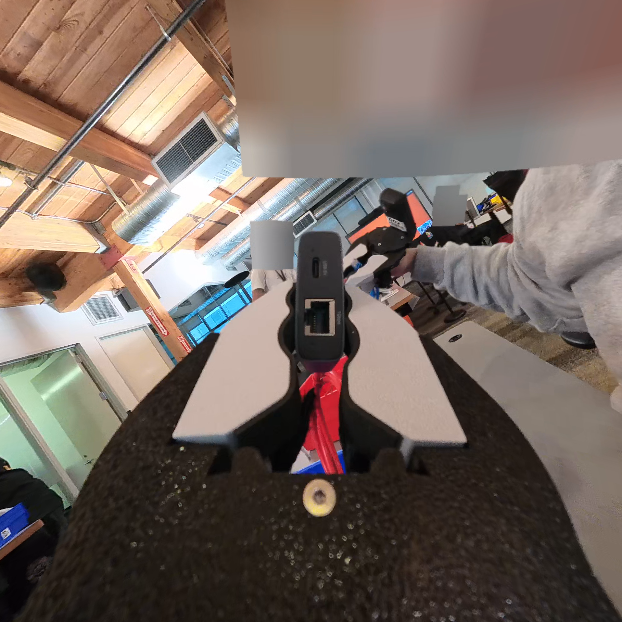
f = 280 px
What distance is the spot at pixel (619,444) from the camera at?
The scene depth at the spot at pixel (619,444) is 0.252 m.
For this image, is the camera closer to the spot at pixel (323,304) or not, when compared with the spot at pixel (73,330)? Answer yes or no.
yes
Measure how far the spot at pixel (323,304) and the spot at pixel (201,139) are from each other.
Going straight from the spot at pixel (323,304) to the spot at pixel (201,139) covers 2.917 m.
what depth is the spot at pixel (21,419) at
From the viewpoint of this photo, the spot at pixel (21,419) is 3.063 m away.
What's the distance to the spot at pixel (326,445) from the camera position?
Along the camera's viewing axis, the spot at pixel (326,445) is 0.135 m out.
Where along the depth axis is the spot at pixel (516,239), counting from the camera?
The camera sees the spot at pixel (516,239) at a depth of 0.354 m.
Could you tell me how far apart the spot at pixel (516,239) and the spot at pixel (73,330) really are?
distance from the spot at pixel (516,239) to the spot at pixel (73,330) is roughly 5.199 m
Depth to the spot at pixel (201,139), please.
From the viewpoint of this photo, the spot at pixel (201,139) is 2.410 m away.
